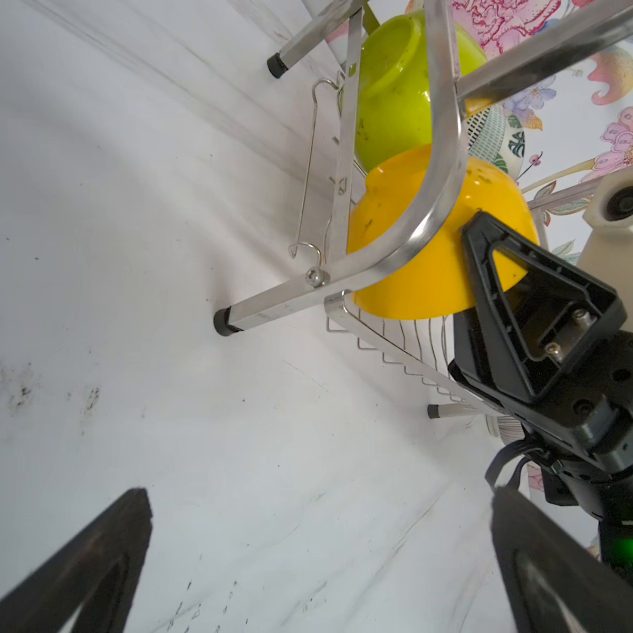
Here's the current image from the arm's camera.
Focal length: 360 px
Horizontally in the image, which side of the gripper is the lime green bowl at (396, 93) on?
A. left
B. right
B.
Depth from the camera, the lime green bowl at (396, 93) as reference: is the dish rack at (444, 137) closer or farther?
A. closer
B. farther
A.
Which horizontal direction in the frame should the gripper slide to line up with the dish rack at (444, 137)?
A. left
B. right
B.
